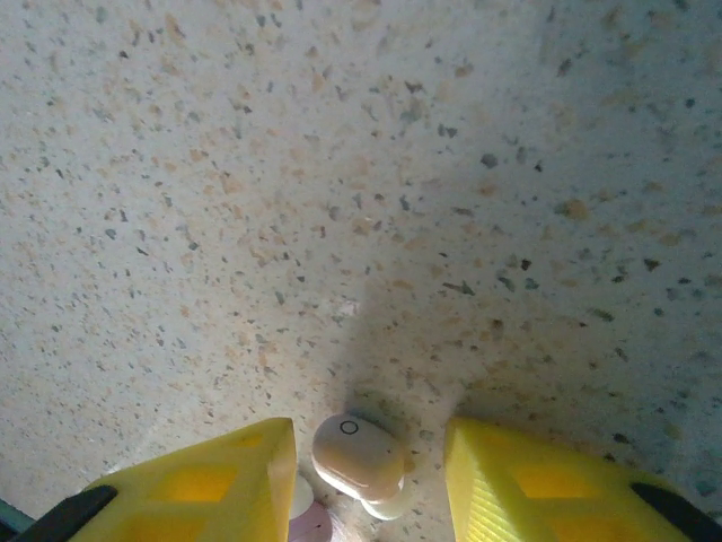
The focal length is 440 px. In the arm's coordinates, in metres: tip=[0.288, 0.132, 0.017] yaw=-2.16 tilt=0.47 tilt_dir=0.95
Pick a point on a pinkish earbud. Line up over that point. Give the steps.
Pinkish earbud: pixel (359, 455)
Where the gripper would land: (371, 436)
Error right in the image ≈ -0.001 m
Error up in the image ≈ -0.003 m
Image right, in the arm's axes = (cos(yaw), sin(yaw)) = (cos(-2.16), sin(-2.16)) = (-0.556, -0.831)
Image up, in the arm's axes = (-sin(yaw), cos(yaw)) = (0.831, -0.556)
Move = error right × image right + error up × image up = -0.001 × (-0.556, -0.831) + (-0.003) × (0.831, -0.556) = (-0.002, 0.002) m
Goal = tip + move = (0.288, 0.132) + (-0.002, 0.002) = (0.286, 0.134) m
Length of the move = √((-0.002)² + 0.002²) = 0.003 m
Lined up already (within 0.02 m)? 0.003 < 0.02, so yes
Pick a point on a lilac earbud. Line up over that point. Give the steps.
Lilac earbud: pixel (310, 525)
Where the gripper would land: (371, 436)
Error right in the image ≈ -0.020 m
Error up in the image ≈ -0.045 m
Image right, in the arm's axes = (cos(yaw), sin(yaw)) = (cos(-2.16), sin(-2.16)) = (-0.556, -0.831)
Image up, in the arm's axes = (-sin(yaw), cos(yaw)) = (0.831, -0.556)
Move = error right × image right + error up × image up = -0.020 × (-0.556, -0.831) + (-0.045) × (0.831, -0.556) = (-0.026, 0.042) m
Goal = tip + move = (0.288, 0.132) + (-0.026, 0.042) = (0.262, 0.174) m
Length of the move = √((-0.026)² + 0.042²) = 0.049 m
Lined up already (within 0.02 m)? 0.049 ≥ 0.02, so no
